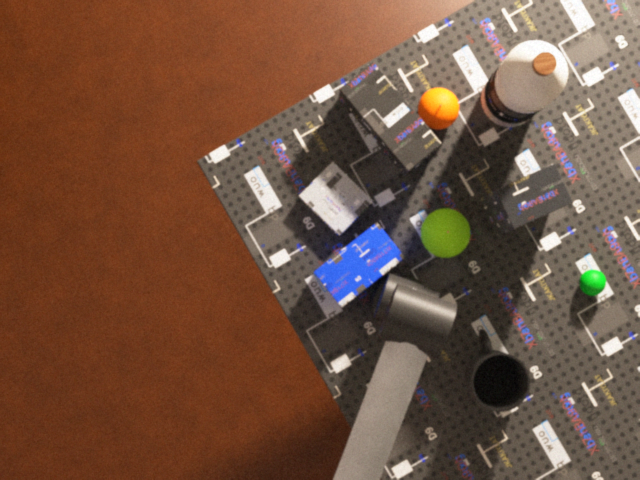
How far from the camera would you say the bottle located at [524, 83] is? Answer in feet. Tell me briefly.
Somewhere near 5.5ft.
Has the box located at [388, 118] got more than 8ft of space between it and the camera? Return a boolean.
false
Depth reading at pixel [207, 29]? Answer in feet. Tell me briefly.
It's about 9.3ft away.
